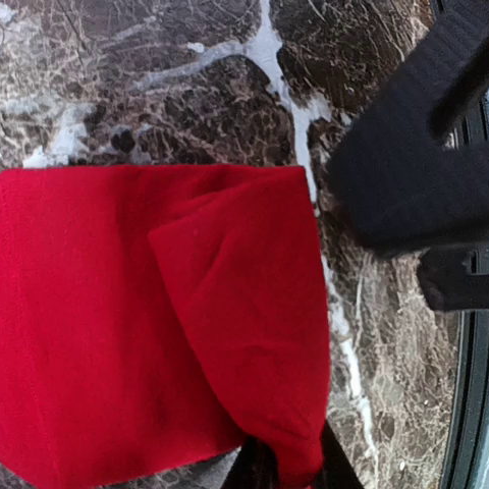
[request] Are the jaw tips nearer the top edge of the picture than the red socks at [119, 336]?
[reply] no
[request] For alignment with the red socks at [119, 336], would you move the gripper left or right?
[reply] left
